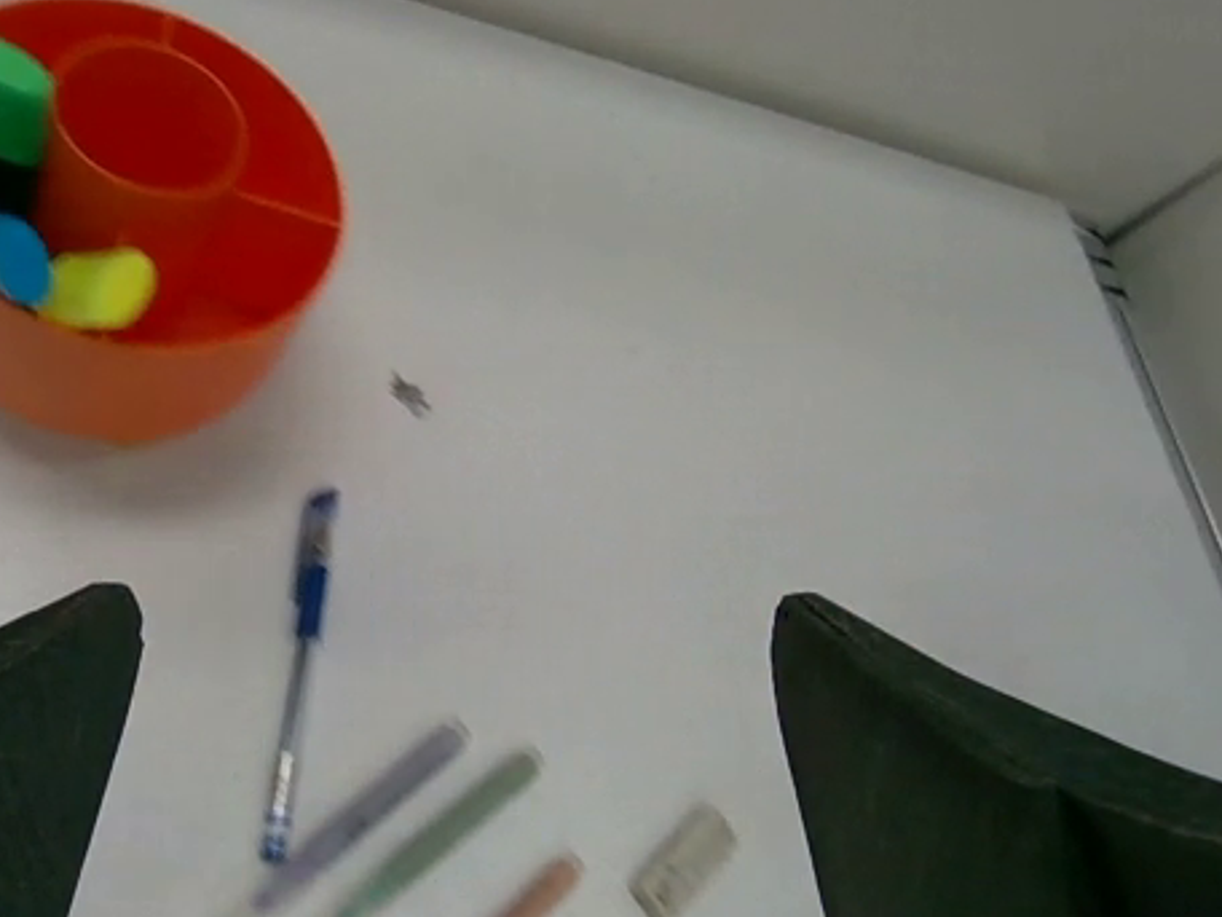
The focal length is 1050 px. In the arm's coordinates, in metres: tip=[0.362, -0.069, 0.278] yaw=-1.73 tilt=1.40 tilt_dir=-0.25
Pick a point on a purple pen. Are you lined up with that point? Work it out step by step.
Purple pen: pixel (430, 754)
Where the gripper would land, going straight down: (130, 864)
Offset right in the image ≈ 0.107 m
Offset up in the image ≈ 0.049 m
Image right, in the arm's axes = (cos(yaw), sin(yaw)) = (cos(-1.73), sin(-1.73)) = (-0.159, -0.987)
Image up, in the arm's axes = (-sin(yaw), cos(yaw)) = (0.987, -0.159)
Move = offset right × image right + offset up × image up = 0.107 × (-0.159, -0.987) + 0.049 × (0.987, -0.159) = (0.031, -0.113) m
New position = tip + move = (0.362, -0.069) + (0.031, -0.113) = (0.393, -0.182) m
Distance to move = √(0.031² + (-0.113)²) = 0.117 m
Lined up (within 0.02 m)? 0.117 ≥ 0.02, so no
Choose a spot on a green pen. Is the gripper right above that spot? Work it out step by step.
Green pen: pixel (448, 832)
Where the gripper would land, going straight down: (130, 864)
Offset right in the image ≈ 0.115 m
Offset up in the image ≈ 0.020 m
Image right, in the arm's axes = (cos(yaw), sin(yaw)) = (cos(-1.73), sin(-1.73)) = (-0.159, -0.987)
Image up, in the arm's axes = (-sin(yaw), cos(yaw)) = (0.987, -0.159)
Move = offset right × image right + offset up × image up = 0.115 × (-0.159, -0.987) + 0.020 × (0.987, -0.159) = (0.001, -0.117) m
New position = tip + move = (0.362, -0.069) + (0.001, -0.117) = (0.363, -0.186) m
Distance to move = √(0.001² + (-0.117)²) = 0.117 m
Lined up (within 0.02 m)? 0.117 ≥ 0.02, so no
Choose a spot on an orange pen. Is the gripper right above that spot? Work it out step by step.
Orange pen: pixel (531, 907)
Where the gripper would land, going straight down: (130, 864)
Offset right in the image ≈ 0.153 m
Offset up in the image ≈ -0.006 m
Image right, in the arm's axes = (cos(yaw), sin(yaw)) = (cos(-1.73), sin(-1.73)) = (-0.159, -0.987)
Image up, in the arm's axes = (-sin(yaw), cos(yaw)) = (0.987, -0.159)
Move = offset right × image right + offset up × image up = 0.153 × (-0.159, -0.987) + (-0.006) × (0.987, -0.159) = (-0.030, -0.150) m
New position = tip + move = (0.362, -0.069) + (-0.030, -0.150) = (0.332, -0.219) m
Distance to move = √((-0.030)² + (-0.150)²) = 0.153 m
Lined up (within 0.02 m)? 0.153 ≥ 0.02, so no
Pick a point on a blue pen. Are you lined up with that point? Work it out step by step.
Blue pen: pixel (322, 505)
Where the gripper would land, going straight down: (130, 864)
Offset right in the image ≈ 0.055 m
Offset up in the image ≈ 0.145 m
Image right, in the arm's axes = (cos(yaw), sin(yaw)) = (cos(-1.73), sin(-1.73)) = (-0.159, -0.987)
Image up, in the arm's axes = (-sin(yaw), cos(yaw)) = (0.987, -0.159)
Move = offset right × image right + offset up × image up = 0.055 × (-0.159, -0.987) + 0.145 × (0.987, -0.159) = (0.134, -0.077) m
New position = tip + move = (0.362, -0.069) + (0.134, -0.077) = (0.496, -0.146) m
Distance to move = √(0.134² + (-0.077)²) = 0.155 m
Lined up (within 0.02 m)? 0.155 ≥ 0.02, so no
